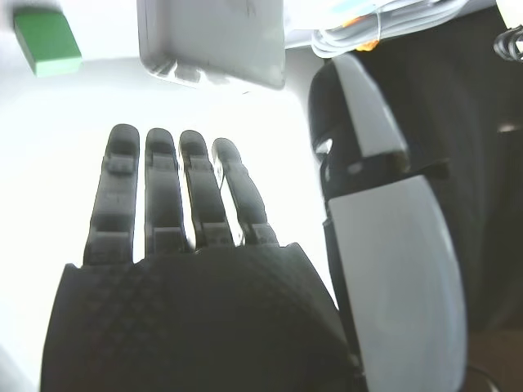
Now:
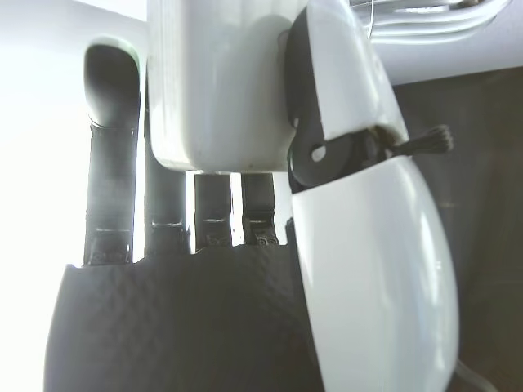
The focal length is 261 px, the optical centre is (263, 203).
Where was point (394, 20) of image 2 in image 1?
[396, 21]
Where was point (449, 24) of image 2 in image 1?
[436, 15]
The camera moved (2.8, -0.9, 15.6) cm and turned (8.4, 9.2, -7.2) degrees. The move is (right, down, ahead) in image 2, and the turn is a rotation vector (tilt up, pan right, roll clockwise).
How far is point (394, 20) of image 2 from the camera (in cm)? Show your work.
Same point in image 1: (396, 21)
Lens distortion: too large to triangulate
Depth: about 19.9 cm
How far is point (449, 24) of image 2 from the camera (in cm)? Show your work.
Same point in image 1: (436, 15)
Lens distortion: too large to triangulate
Depth: about 20.0 cm
